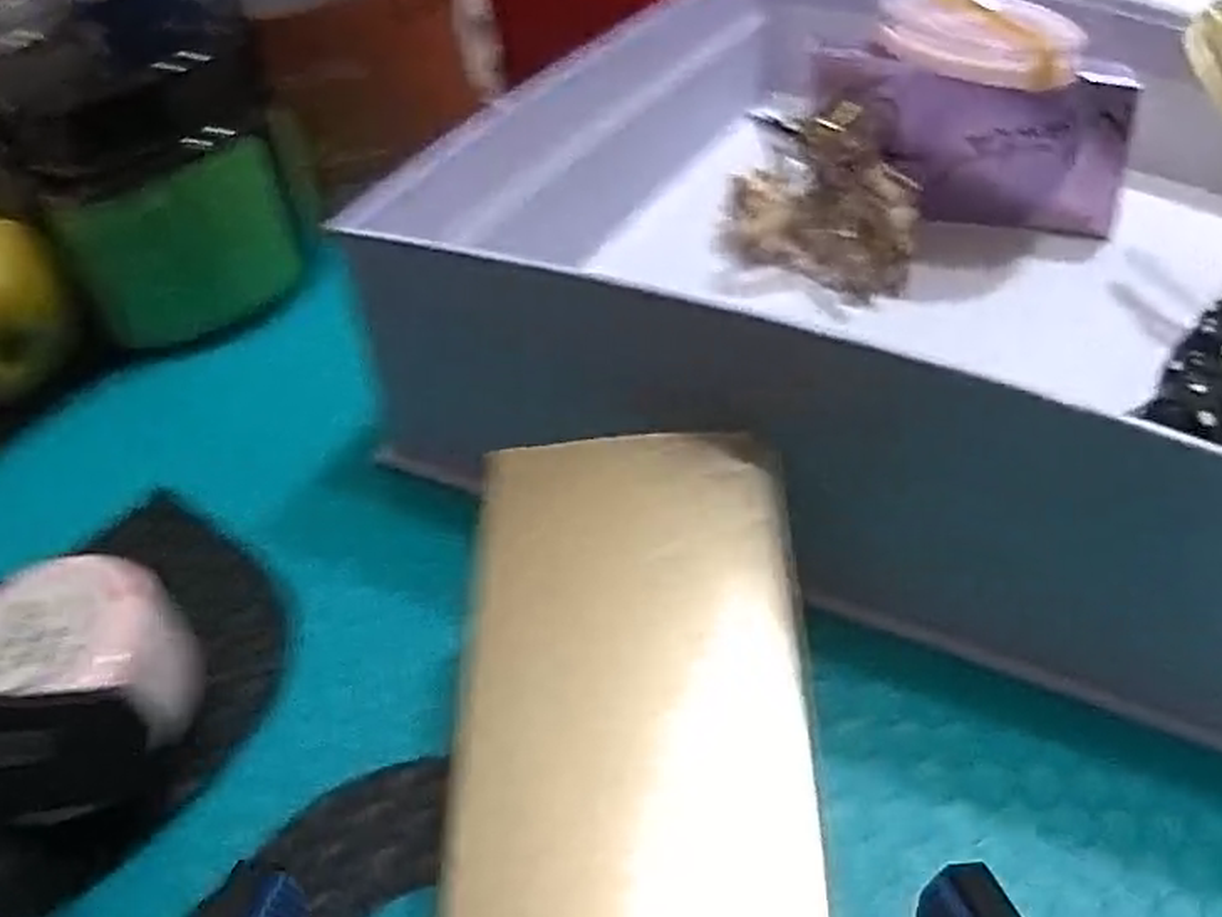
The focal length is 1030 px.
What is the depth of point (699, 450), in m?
0.158
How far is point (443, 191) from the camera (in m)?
0.203
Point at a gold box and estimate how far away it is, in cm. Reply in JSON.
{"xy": [629, 885], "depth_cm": 11.4}
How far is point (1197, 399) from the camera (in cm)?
18.0
